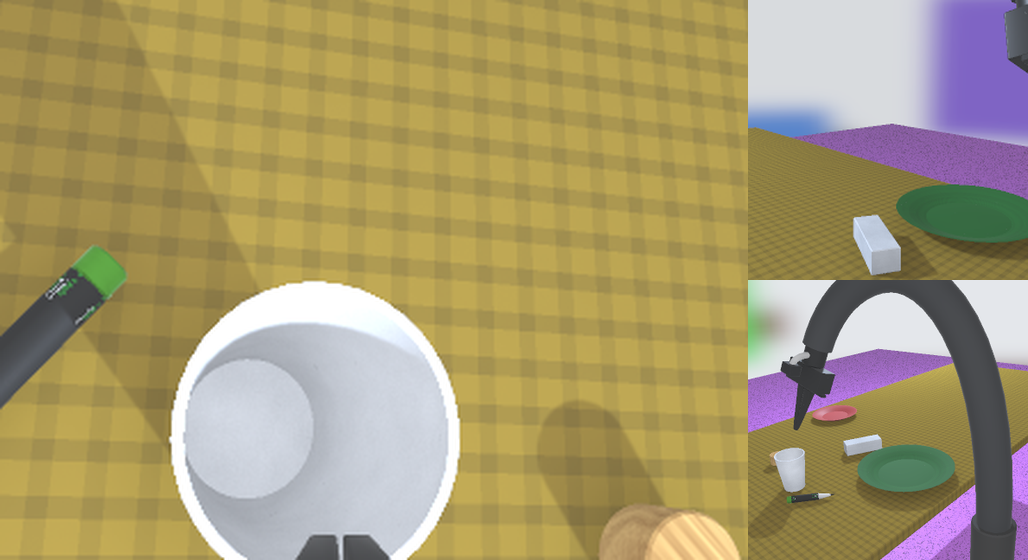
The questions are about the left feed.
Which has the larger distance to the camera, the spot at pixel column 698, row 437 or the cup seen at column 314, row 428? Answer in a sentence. In terms of distance to the camera, between the spot at pixel column 698, row 437 and the cup seen at column 314, row 428 the larger belongs to the spot at pixel column 698, row 437.
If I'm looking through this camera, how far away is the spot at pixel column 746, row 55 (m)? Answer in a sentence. The distance between the lens and the spot at pixel column 746, row 55 is 0.418 metres.
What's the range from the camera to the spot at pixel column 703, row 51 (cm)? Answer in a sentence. The spot at pixel column 703, row 51 appears at a camera distance of 41.0 centimetres.
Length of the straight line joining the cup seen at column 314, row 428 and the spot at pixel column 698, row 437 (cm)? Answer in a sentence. The real-world distance between the cup seen at column 314, row 428 and the spot at pixel column 698, row 437 is approximately 16.6 centimetres.
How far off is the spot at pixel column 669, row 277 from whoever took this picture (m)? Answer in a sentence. The spot at pixel column 669, row 277 lies at roughly 0.381 metres from the camera.
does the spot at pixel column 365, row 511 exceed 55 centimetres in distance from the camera No
